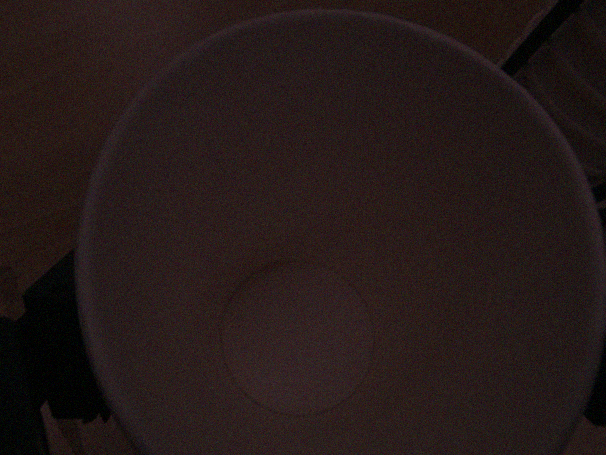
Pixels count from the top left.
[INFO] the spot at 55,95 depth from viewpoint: 193mm.
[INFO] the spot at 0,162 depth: 173mm.
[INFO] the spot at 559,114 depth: 168mm.
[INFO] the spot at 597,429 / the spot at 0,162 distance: 278mm.
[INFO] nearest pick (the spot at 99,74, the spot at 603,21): The spot at 603,21.
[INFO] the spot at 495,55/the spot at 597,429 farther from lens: The spot at 495,55.
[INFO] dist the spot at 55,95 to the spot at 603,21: 228mm.
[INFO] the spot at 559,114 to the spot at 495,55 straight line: 123mm.
